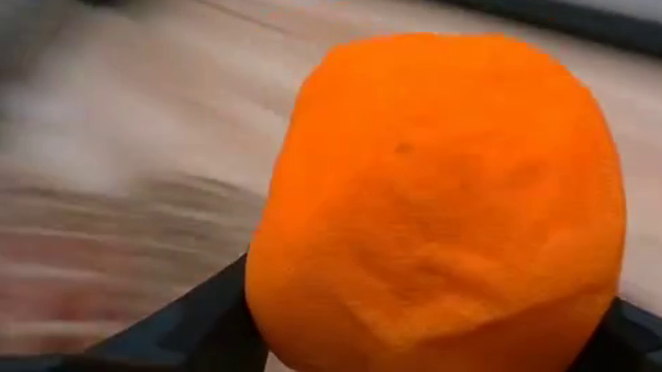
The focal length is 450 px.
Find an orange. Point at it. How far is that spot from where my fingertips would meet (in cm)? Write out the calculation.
Where the fingertips would meet: at (388, 258), depth: about 10.9 cm
Orange: at (440, 224), depth: about 6.5 cm
Forward = object depth - fingertip depth = 6.5 - 10.9 = -4.4 cm
Right of the fingertips: about 0.3 cm
Down from the fingertips: about -1.2 cm
Distance = sqrt(forward^2 + right^2 + down^2) = sqrt((-4.4)^2 + 0.3^2 + (-1.2)^2) = 4.6 cm
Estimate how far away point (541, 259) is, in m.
0.064
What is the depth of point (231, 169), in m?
0.355
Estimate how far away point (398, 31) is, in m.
0.349
